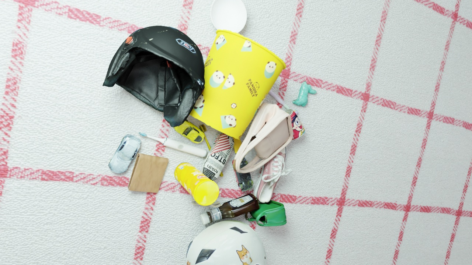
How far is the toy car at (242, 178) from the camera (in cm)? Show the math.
Edges: (243, 158), (251, 188)
True size ≈ 10.6 cm
Size in the image = √((251 − 243)² + (188 − 158)²) = 31 px
Focal length ≈ 340 px
Distance = focal length × true size ÷ size in the image = 340 × 10.6 ÷ 31 = 116.3 cm
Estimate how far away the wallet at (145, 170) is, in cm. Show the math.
Edges: (153, 155), (142, 192)
True size ≈ 11.4 cm
Size in the image = √((153 − 142)² + (192 − 155)²) = 39 px
Distance = focal length × true size ÷ size in the image = 340 × 11.4 ÷ 39 = 99.4 cm
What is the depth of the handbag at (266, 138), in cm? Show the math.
Edges: (276, 104), (241, 173)
True size ≈ 24.5 cm
Size in the image = √((276 − 241)² + (173 − 104)²) = 77 px
Distance = focal length × true size ÷ size in the image = 340 × 24.5 ÷ 77 = 108.2 cm
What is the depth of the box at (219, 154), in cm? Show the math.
Edges: (226, 134), (209, 178)
True size ≈ 15.0 cm
Size in the image = √((226 − 209)² + (178 − 134)²) = 47 px
Distance = focal length × true size ÷ size in the image = 340 × 15.0 ÷ 47 = 108.5 cm
